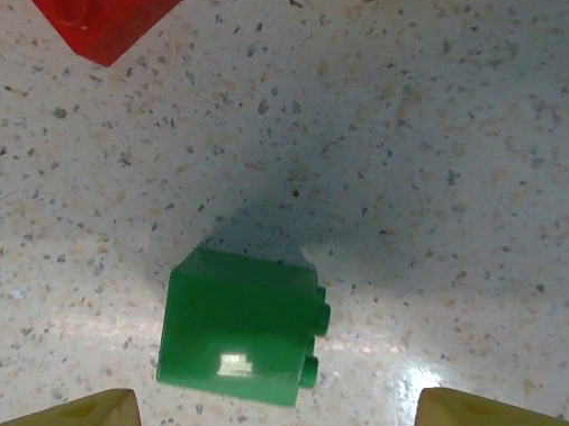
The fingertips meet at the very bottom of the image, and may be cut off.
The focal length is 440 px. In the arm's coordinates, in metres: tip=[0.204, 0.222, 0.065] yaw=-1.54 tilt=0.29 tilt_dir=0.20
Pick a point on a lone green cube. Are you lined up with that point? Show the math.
Lone green cube: pixel (241, 328)
Spot straight below the gripper: (280, 367)
Offset right in the picture ≈ -0.010 m
Offset up in the picture ≈ 0.010 m
Picture right, in the arm's axes = (cos(yaw), sin(yaw)) = (cos(-1.54), sin(-1.54)) = (0.031, -1.000)
Picture up, in the arm's axes = (-sin(yaw), cos(yaw)) = (1.000, 0.031)
Move = offset right × picture right + offset up × picture up = -0.010 × (0.031, -1.000) + 0.010 × (1.000, 0.031) = (0.010, 0.010) m
Goal = tip + move = (0.204, 0.222) + (0.010, 0.010) = (0.214, 0.232) m
Length of the move = √(0.010² + 0.010²) = 0.014 m
Lined up (within 0.02 m)? 0.014 < 0.02, so yes
